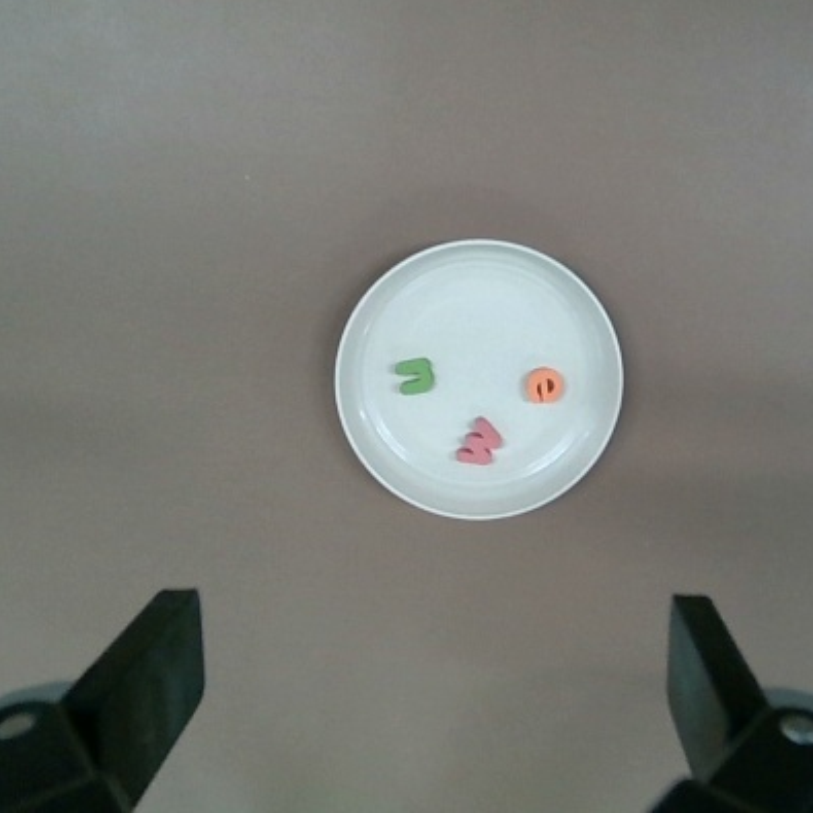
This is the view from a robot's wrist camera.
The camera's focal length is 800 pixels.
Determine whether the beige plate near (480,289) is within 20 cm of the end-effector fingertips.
no
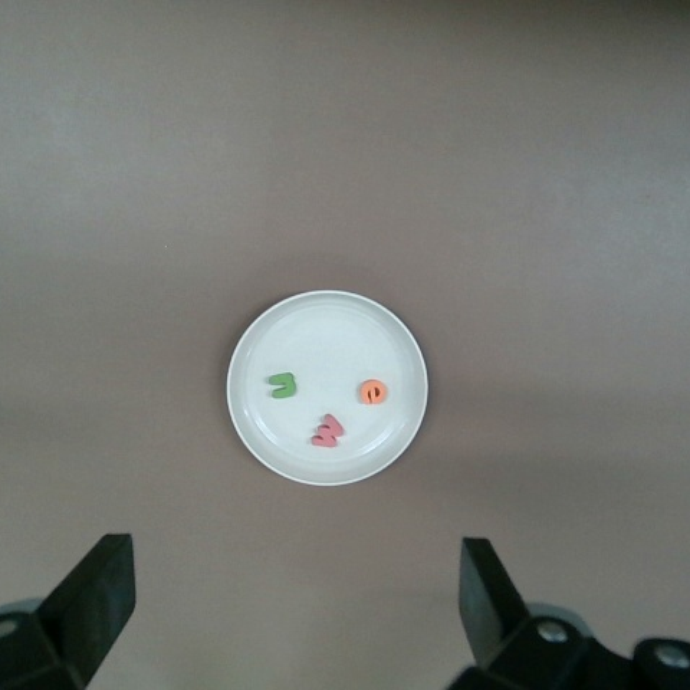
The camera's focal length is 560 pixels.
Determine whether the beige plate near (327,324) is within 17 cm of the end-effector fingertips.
no
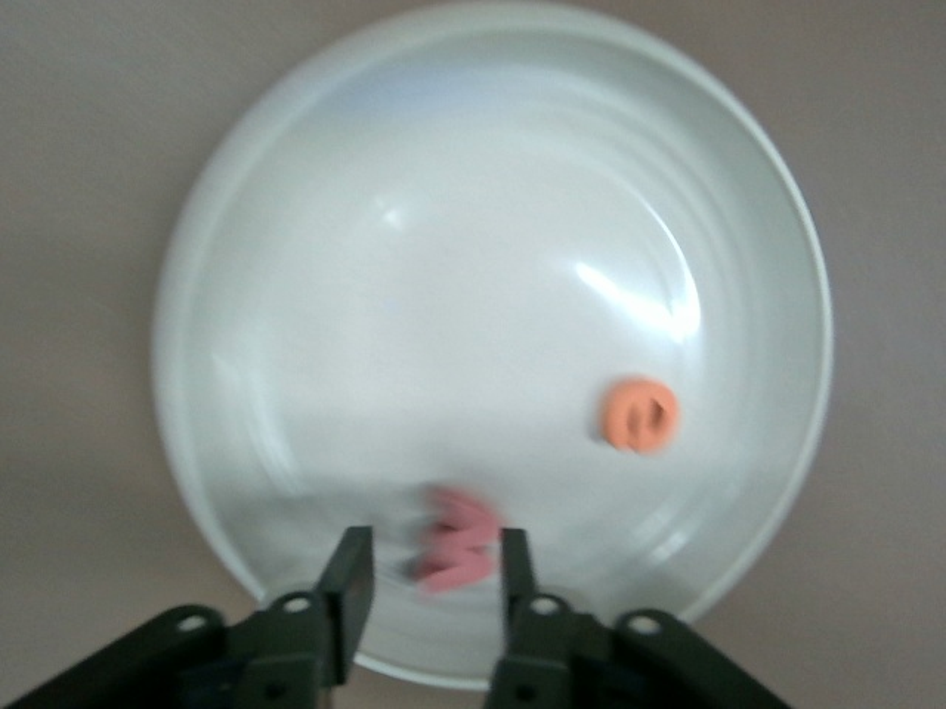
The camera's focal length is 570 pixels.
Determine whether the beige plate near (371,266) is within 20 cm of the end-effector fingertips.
yes
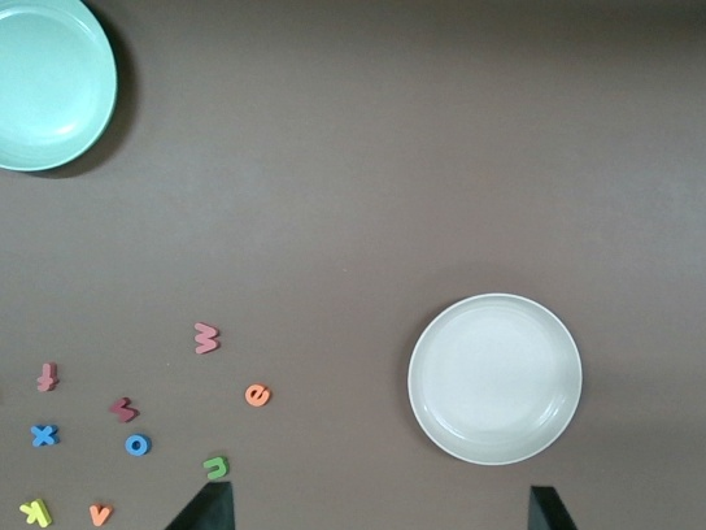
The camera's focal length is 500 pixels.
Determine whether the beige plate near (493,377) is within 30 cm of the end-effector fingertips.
no
